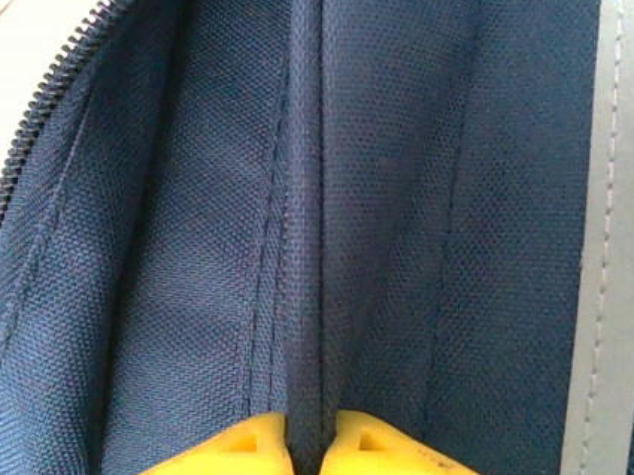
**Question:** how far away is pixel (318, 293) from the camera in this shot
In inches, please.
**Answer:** Approximately 3.1 inches.

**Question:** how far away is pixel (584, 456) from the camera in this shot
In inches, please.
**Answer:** Approximately 4.2 inches.

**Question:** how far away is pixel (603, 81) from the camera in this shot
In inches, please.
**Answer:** Approximately 4.3 inches.

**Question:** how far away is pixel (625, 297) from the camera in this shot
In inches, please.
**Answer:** Approximately 4.2 inches.

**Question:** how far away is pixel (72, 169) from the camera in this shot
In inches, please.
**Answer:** Approximately 3.7 inches.

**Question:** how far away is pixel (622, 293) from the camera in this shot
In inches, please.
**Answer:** Approximately 4.2 inches.

